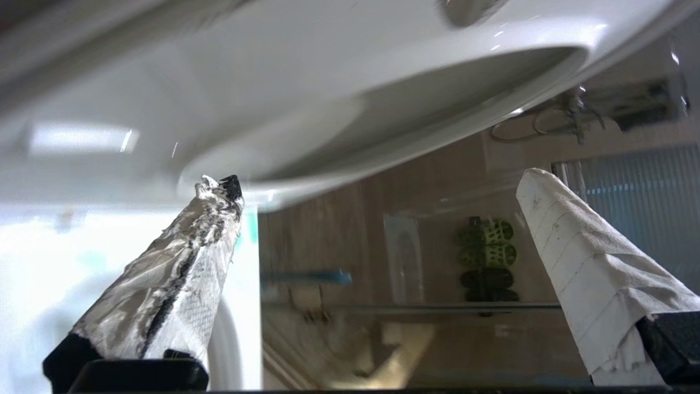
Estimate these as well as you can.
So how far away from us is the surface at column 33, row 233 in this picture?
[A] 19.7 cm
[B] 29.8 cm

B

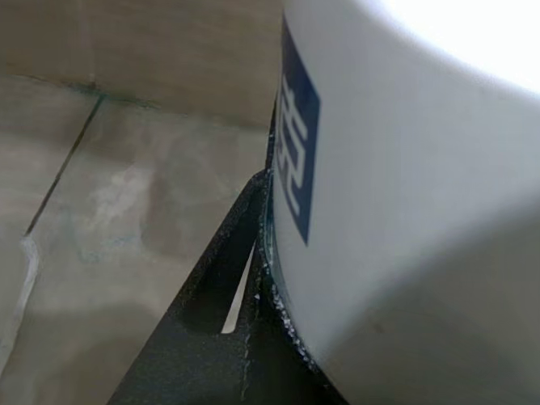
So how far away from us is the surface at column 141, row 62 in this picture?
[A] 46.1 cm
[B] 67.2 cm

A

